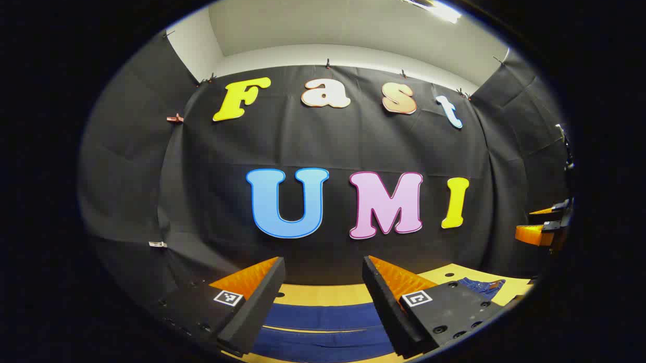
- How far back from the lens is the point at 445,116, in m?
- ~0.760 meters.
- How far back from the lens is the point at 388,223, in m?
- ~0.676 meters.
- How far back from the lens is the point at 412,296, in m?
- ~0.056 meters.
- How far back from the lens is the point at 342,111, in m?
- ~0.702 meters.
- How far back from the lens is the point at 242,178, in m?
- ~0.670 meters.
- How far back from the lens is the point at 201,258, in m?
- ~0.603 meters.
